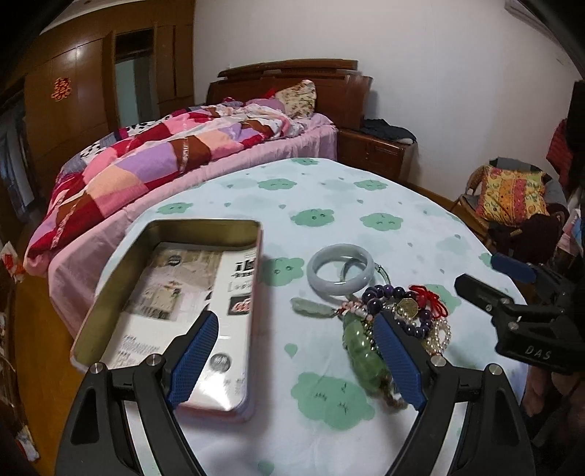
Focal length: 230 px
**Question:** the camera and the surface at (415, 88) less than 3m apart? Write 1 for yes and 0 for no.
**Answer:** 1

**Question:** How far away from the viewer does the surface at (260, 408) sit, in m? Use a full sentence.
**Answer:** The surface at (260, 408) has a depth from the camera of 0.140m.

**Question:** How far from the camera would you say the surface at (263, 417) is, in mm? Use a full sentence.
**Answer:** Relative to the camera, the surface at (263, 417) sits at a depth of 134mm.

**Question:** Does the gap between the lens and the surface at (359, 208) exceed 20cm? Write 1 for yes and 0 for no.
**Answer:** 1

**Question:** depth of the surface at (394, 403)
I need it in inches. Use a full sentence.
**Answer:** The surface at (394, 403) lies at roughly 5.5in from the camera.

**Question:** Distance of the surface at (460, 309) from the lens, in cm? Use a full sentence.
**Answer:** The surface at (460, 309) has a depth from the camera of 20.4cm.

